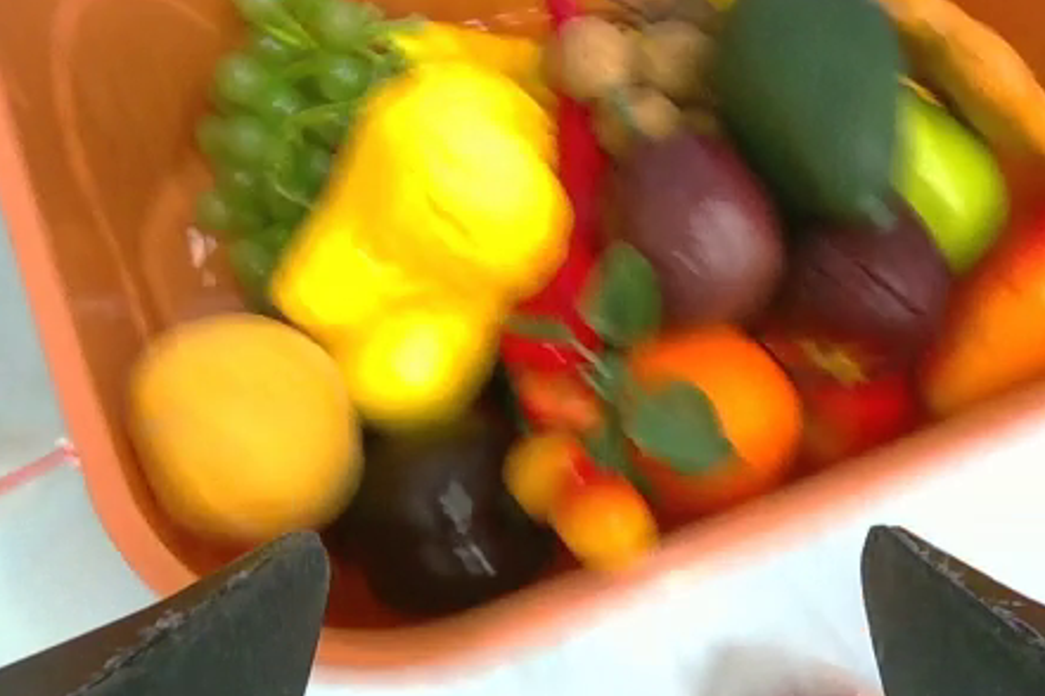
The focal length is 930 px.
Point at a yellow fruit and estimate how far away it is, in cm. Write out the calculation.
Position in the image: (245, 420)
Edge pixels: (140, 458), (347, 395)
Size in the image = √((347 - 140)² + (458 - 395)²) = 216 px
Actual size ≈ 5.6 cm
Distance from the camera = focal length · actual size / size in the image = 930 · 5.6 / 216 = 24.1 cm
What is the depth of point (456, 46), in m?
0.379
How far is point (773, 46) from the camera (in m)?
0.282
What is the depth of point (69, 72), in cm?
31.4
